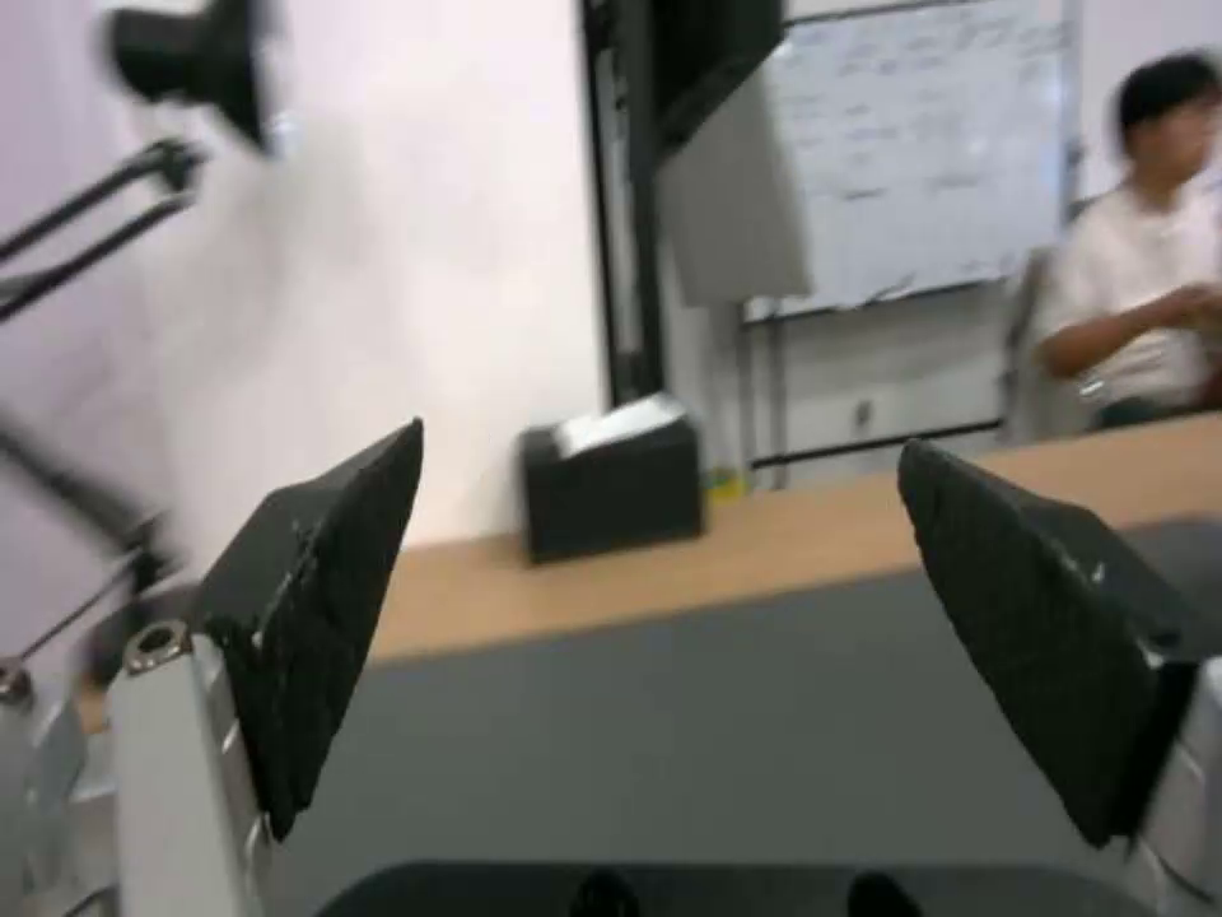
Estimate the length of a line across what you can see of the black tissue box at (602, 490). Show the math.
True span ~ 19.6 cm
Endpoints: (524, 497), (700, 482)
Span in the image = sqrt((700 - 524)**2 + (497 - 482)**2) = 177 px
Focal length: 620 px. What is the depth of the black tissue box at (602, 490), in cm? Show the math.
Depth = focal length * true span / span in the image = 620 * 19.6 / 177 = 68.7 cm
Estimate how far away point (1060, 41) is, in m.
2.760
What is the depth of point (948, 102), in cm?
277.9
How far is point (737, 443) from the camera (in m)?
3.122
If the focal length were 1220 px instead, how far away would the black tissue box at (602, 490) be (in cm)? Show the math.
Depth = focal length * true span / span in the image = 1220 * 19.6 / 177 = 135.1 cm
